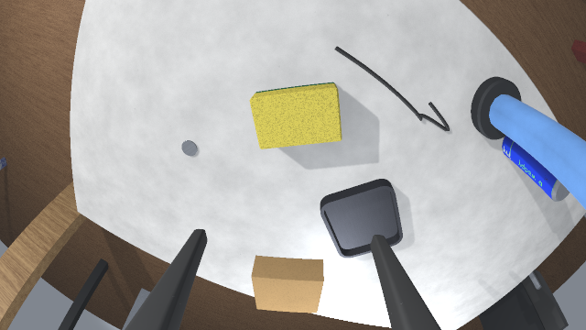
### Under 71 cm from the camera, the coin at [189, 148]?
yes

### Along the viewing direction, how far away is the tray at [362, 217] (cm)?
Its depth is about 38.3 cm.

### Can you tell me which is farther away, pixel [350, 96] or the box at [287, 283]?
The more distant is the box at [287, 283].

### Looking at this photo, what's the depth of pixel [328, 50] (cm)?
26.9 cm, roughly.

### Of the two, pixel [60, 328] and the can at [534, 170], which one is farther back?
Pixel [60, 328], it's more distant.

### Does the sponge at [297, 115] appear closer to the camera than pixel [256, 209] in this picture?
yes

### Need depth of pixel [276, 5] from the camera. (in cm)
Roughly 24.5 cm.

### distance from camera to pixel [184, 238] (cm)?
Its depth is about 44.0 cm.

